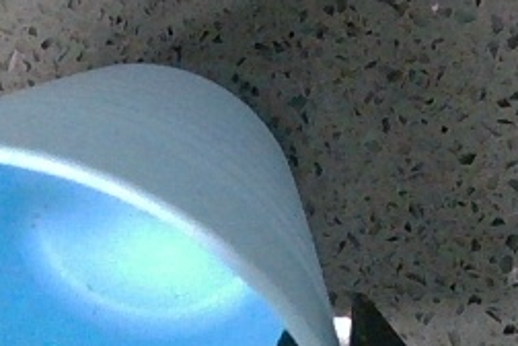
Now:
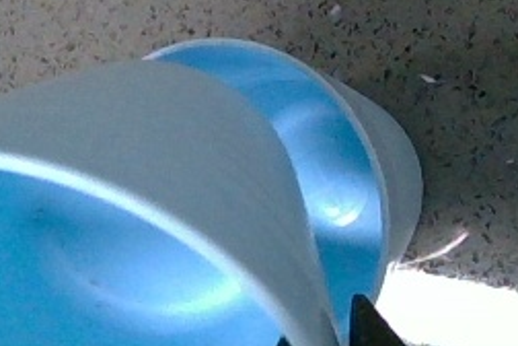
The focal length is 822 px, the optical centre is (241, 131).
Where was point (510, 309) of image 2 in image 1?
out of view
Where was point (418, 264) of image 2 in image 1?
out of view
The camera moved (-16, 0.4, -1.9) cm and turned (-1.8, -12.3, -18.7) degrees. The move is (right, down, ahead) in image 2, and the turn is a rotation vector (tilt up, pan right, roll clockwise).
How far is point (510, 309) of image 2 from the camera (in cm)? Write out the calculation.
Same point in image 1: out of view, so can't triangulate
Depth by eye ≈ 22.9 cm
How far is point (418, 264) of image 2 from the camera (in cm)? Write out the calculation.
Same point in image 1: out of view, so can't triangulate
Depth by eye ≈ 24.0 cm
